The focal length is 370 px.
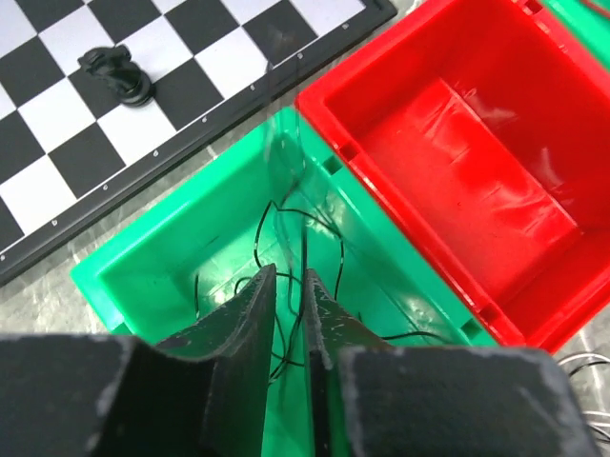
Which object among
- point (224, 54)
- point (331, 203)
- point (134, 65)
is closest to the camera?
point (331, 203)

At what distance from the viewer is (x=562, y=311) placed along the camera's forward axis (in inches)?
7.25

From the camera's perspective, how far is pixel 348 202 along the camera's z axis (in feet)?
0.524

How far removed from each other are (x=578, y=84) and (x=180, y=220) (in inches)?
7.67

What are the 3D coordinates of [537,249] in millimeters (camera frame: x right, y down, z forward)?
(146, 12, 231)

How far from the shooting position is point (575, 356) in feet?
0.732

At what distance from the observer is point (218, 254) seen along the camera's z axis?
0.755 feet

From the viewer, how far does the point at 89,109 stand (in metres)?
0.226

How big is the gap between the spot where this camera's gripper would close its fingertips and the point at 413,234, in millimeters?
54

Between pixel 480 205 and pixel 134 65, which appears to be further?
pixel 480 205

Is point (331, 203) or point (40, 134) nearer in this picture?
point (331, 203)

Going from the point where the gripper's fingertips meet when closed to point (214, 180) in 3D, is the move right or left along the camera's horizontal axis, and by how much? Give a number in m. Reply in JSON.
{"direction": "left", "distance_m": 0.032}

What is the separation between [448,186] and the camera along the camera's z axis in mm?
237

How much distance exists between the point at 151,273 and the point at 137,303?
28mm

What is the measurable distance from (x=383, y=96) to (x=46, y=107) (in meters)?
0.204

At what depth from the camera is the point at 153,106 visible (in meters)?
0.226

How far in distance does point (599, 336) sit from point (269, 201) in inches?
8.57

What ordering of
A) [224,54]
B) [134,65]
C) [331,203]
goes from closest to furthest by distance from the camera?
[331,203] → [134,65] → [224,54]

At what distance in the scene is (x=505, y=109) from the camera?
221 mm

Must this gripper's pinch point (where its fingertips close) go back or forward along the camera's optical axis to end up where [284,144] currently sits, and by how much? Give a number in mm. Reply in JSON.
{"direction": "forward", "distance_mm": 21}

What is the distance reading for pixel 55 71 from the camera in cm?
22.9

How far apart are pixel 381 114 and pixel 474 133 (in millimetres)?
62

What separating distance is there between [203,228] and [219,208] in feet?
0.052

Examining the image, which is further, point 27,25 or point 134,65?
point 27,25

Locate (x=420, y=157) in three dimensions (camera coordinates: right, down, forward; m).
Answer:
(0.075, -0.047, 0.239)

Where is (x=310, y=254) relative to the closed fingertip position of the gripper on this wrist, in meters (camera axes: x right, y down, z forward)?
(0.010, -0.003, 0.081)

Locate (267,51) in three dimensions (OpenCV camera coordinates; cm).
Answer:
(-2.3, -11.1, 23.1)
